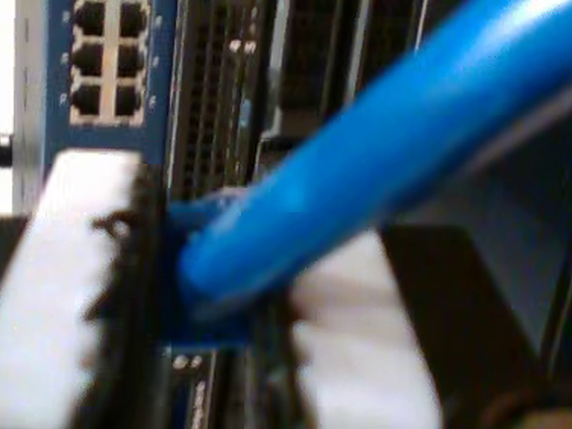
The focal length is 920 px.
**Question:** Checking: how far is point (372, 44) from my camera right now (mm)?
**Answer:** Depth: 323 mm.

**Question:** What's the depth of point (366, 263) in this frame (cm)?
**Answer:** 8.6 cm or so.

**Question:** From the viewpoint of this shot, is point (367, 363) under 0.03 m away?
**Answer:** no

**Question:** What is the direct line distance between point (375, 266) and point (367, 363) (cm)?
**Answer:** Straight line: 1.6 cm.

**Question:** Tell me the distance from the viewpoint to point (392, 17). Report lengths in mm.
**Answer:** Close to 321 mm.

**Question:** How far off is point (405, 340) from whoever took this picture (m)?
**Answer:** 0.075 m or so.

